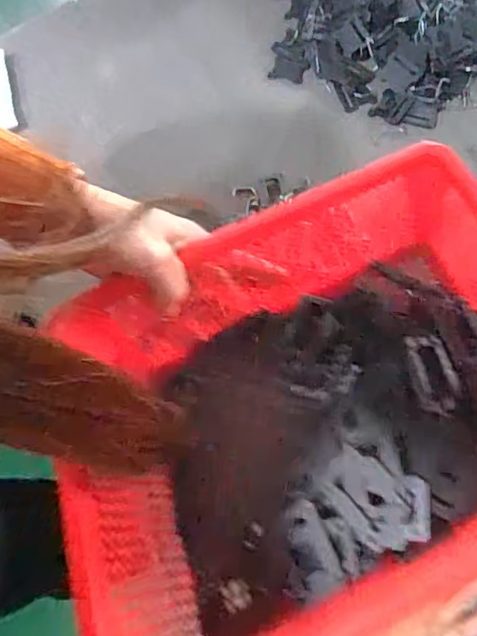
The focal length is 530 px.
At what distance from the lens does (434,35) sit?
0.59 m

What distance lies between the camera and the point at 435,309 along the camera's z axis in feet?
1.29

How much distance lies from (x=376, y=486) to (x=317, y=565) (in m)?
0.06

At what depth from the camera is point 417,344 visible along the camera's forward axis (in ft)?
1.22

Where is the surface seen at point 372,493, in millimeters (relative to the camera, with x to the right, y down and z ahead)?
(85, 102, 348)

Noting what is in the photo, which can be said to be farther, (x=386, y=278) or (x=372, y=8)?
(x=372, y=8)

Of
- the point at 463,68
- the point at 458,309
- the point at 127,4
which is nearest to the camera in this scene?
the point at 458,309

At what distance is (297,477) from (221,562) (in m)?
0.07

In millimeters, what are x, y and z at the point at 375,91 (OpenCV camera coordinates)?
(172, -290, 615)

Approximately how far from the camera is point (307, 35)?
66.1 cm

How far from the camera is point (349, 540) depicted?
0.35 metres

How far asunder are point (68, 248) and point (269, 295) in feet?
0.50

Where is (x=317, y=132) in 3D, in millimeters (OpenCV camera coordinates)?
(99, -236, 634)

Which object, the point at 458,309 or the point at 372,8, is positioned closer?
the point at 458,309

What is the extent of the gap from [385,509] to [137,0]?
78.8 centimetres

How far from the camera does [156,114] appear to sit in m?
0.72

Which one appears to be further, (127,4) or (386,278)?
(127,4)

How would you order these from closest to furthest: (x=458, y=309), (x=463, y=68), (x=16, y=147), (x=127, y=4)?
(x=16, y=147) < (x=458, y=309) < (x=463, y=68) < (x=127, y=4)

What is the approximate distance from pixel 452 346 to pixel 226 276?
17.1 cm

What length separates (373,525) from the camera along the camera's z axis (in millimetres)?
345

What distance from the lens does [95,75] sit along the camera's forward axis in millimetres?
771

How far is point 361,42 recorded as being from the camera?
2.059 ft

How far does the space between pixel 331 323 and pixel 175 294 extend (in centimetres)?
12.0
